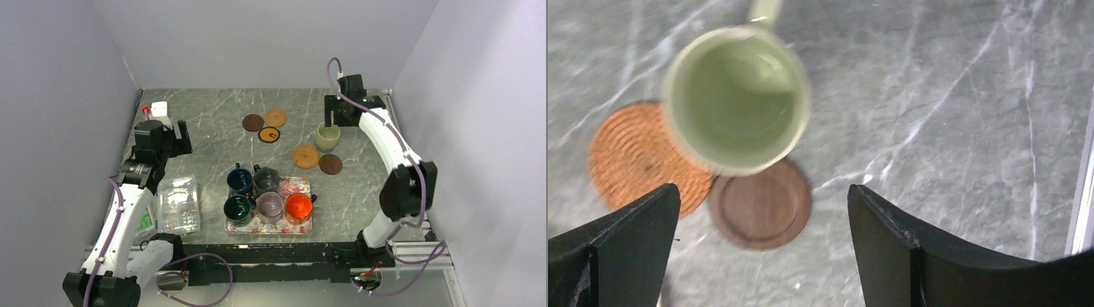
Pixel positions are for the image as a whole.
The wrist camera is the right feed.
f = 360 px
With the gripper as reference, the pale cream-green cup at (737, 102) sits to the left.
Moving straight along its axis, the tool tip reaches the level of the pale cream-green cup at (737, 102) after 0.143 meters.
